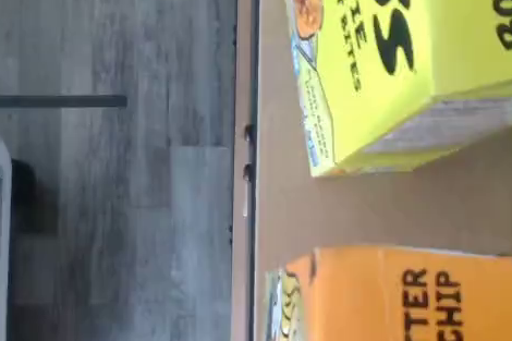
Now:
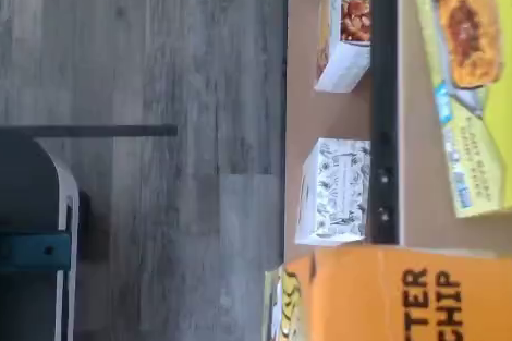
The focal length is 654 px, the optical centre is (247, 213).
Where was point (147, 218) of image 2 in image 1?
[96, 190]
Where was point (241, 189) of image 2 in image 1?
[193, 161]
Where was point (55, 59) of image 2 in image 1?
[1, 27]
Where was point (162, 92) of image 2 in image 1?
[112, 61]
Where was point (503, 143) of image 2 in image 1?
[330, 95]
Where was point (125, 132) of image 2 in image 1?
[74, 102]
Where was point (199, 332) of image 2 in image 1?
[150, 306]
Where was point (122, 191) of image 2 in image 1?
[71, 162]
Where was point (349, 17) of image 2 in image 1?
out of view
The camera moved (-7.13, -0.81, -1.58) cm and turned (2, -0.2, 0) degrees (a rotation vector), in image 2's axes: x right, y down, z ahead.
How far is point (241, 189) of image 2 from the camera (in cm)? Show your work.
In image 1: (193, 161)
Lens distortion: small
Without the rotation = (193, 161) rotated by (-2, 0.2, 0) degrees = (195, 184)
Parallax in x = 195 - 241 = -46 px
Pixels from centre = 195 - 247 = -52 px
Depth = (focal length × move right - pixels from centre × move ahead) / parallax = (654 × (-7.13) - (-52) × (-1.58)) / (-46) = (-4663.02 - 82.16) / (-46) = -4745.18 / (-46) = 103.2 cm
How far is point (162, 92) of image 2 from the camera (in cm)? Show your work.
In image 1: (112, 61)
Lens distortion: small
Without the rotation = (112, 61) rotated by (-2, 0.2, 0) degrees = (115, 85)
Parallax in x = 115 - 162 = -47 px
Pixels from centre = 115 - 247 = -132 px
Depth = (focal length × move right - pixels from centre × move ahead) / parallax = (654 × (-7.13) - (-132) × (-1.58)) / (-47) = (-4663.02 - 208.56) / (-47) = -4871.58 / (-47) = 103.7 cm
